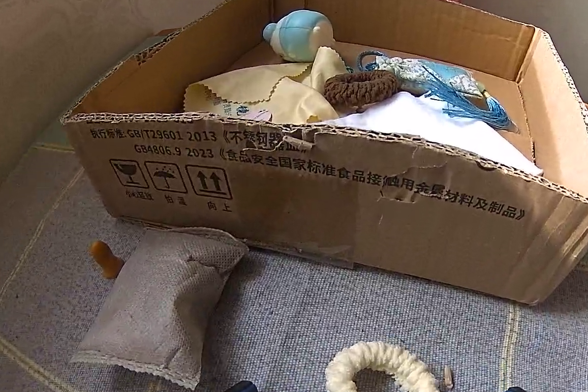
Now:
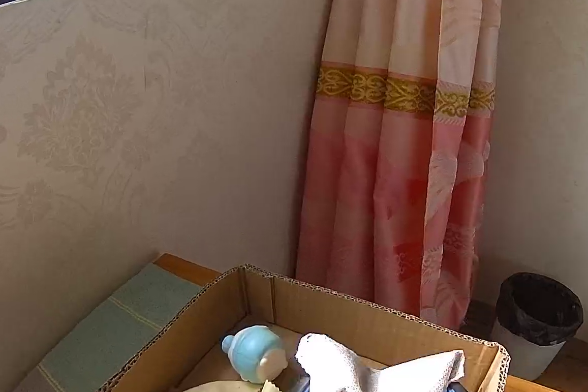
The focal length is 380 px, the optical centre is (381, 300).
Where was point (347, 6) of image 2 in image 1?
out of view
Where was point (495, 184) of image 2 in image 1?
out of view
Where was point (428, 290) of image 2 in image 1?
hidden
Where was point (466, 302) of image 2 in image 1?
hidden
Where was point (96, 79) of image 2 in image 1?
out of view
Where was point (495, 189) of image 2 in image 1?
out of view
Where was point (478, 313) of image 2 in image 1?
hidden
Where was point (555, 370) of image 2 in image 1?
hidden
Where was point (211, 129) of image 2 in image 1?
out of view
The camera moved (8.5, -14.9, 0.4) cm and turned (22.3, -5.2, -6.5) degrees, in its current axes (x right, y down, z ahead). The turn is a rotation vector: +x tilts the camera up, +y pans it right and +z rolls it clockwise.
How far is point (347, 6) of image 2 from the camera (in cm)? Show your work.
Match in image 1: out of view, so can't triangulate
Depth: about 53.1 cm
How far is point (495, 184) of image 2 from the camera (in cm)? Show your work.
Match in image 1: out of view, so can't triangulate
Depth: about 100.2 cm
